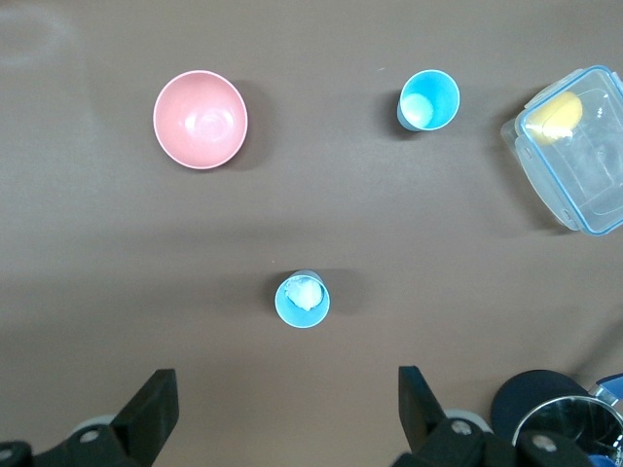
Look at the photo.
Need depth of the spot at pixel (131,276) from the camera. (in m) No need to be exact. About 0.61m.
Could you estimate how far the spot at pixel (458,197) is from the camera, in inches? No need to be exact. About 23in.
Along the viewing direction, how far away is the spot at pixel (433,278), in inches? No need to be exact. About 23in.
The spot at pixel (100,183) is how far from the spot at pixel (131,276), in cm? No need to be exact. About 16cm.
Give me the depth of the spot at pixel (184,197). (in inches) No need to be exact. About 23in.
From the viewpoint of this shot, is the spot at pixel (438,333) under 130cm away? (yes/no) Yes.
